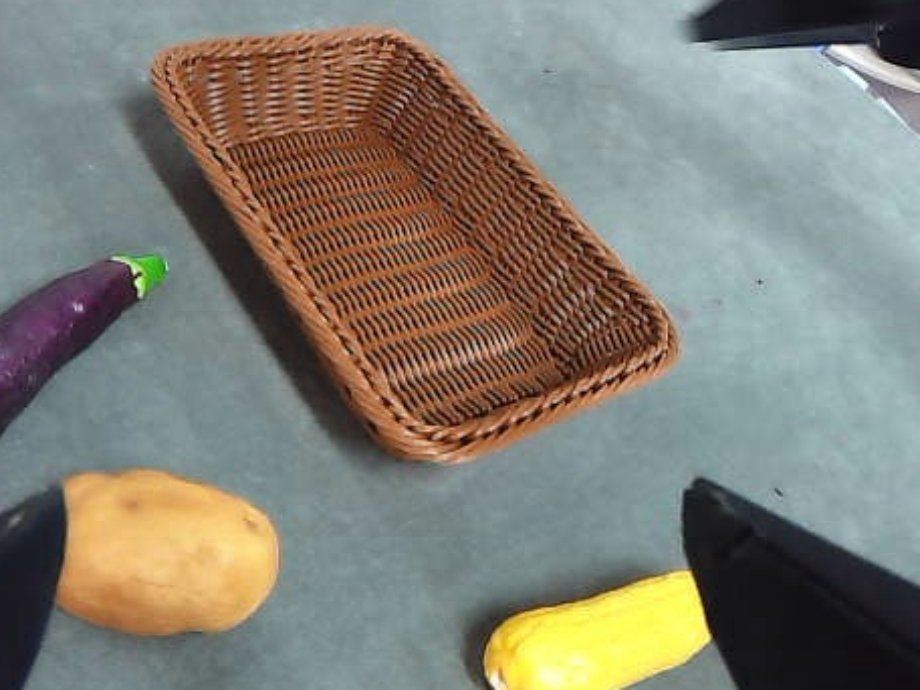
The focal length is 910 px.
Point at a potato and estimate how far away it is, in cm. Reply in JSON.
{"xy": [172, 553], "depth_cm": 33.4}
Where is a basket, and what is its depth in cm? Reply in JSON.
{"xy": [465, 307], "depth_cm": 53.1}
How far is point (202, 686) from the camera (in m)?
0.361
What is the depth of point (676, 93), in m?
0.792
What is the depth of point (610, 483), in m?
0.493
